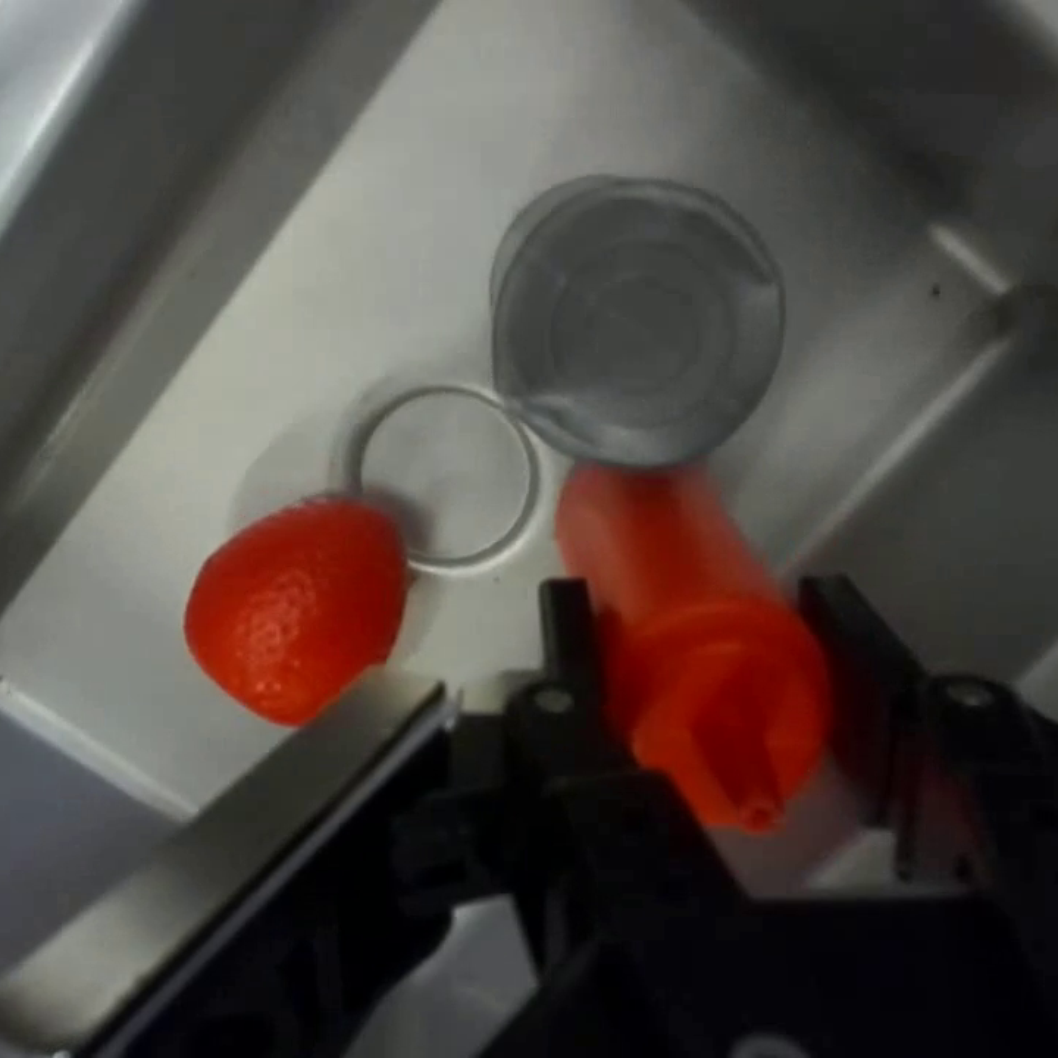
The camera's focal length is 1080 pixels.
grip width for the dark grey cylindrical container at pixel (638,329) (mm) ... 41
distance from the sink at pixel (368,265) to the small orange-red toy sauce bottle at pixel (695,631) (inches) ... 4.3
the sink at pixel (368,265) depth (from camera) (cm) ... 21.3
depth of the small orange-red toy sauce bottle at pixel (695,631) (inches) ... 5.7
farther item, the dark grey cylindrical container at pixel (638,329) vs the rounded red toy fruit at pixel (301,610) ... rounded red toy fruit
